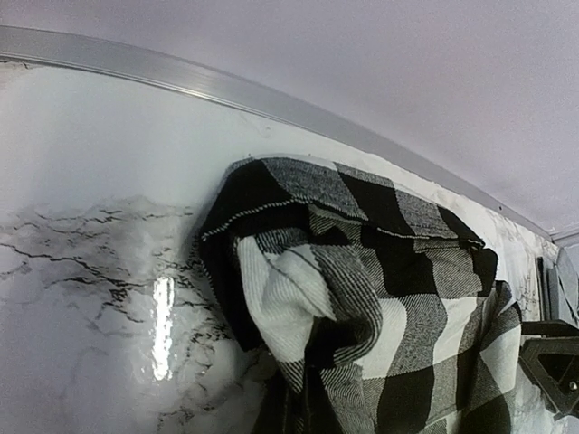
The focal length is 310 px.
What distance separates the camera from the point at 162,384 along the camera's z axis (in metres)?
0.085

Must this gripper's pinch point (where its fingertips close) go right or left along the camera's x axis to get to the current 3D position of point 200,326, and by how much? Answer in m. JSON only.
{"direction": "left", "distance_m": 0.034}

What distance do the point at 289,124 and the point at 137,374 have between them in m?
0.128

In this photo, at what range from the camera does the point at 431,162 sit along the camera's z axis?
0.752 feet

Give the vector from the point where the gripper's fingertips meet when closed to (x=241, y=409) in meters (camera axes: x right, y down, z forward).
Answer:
(-0.021, 0.015, 0.003)

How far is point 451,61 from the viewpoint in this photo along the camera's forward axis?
136 mm

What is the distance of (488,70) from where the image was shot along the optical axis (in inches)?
5.42

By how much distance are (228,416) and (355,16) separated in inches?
6.82

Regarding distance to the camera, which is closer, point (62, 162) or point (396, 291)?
point (62, 162)

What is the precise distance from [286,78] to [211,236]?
4.06 inches

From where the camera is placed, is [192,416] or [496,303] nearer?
[192,416]

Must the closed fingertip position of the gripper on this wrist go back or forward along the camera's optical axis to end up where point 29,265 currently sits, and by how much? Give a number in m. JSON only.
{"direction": "back", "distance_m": 0.021}

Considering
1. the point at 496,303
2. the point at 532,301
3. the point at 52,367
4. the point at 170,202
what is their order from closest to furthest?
the point at 52,367
the point at 170,202
the point at 496,303
the point at 532,301

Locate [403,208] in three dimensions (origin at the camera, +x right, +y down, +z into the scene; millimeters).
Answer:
(53, -7, 145)

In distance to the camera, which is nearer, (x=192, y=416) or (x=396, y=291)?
(x=192, y=416)

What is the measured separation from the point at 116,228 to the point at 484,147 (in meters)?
0.259

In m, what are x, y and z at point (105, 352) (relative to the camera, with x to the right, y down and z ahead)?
(-0.061, 0.041, 0.078)

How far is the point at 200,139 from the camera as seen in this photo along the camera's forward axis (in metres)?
0.119

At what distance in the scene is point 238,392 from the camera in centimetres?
9.8

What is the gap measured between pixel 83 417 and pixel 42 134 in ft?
0.326

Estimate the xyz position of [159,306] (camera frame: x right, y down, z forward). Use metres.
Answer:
(-0.045, 0.028, 0.093)

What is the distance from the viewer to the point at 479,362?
0.153 meters

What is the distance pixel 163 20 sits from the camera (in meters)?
0.111

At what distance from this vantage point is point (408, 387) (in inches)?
4.82

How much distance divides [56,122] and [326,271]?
0.113 metres

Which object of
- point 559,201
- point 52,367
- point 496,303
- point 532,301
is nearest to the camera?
point 52,367

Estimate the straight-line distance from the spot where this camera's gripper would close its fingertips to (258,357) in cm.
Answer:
2.0
